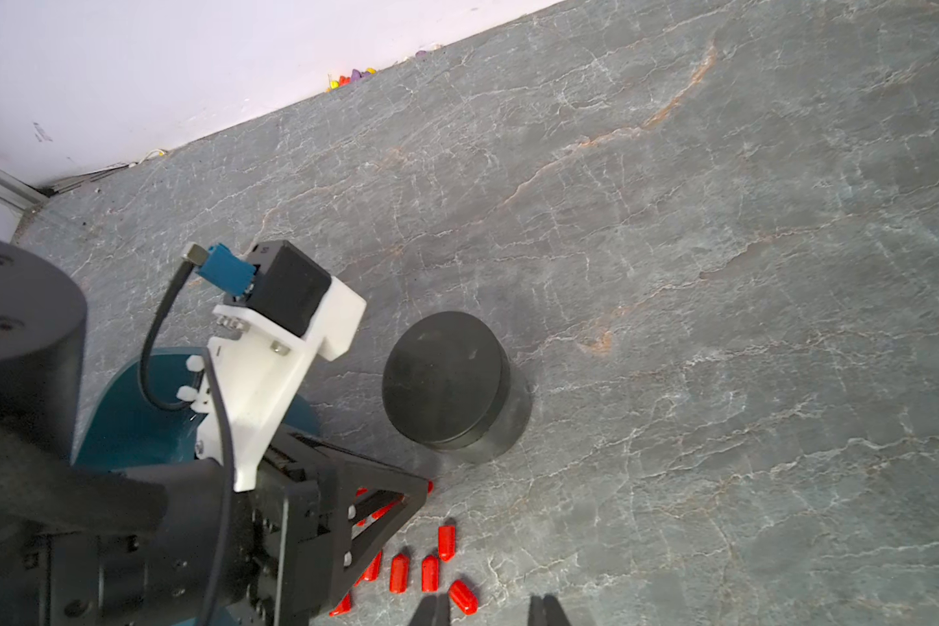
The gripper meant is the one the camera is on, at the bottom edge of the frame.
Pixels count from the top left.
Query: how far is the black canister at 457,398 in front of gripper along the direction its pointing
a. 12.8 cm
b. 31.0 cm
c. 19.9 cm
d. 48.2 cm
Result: a.
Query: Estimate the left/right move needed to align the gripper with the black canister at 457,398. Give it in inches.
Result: Left 0.6 in
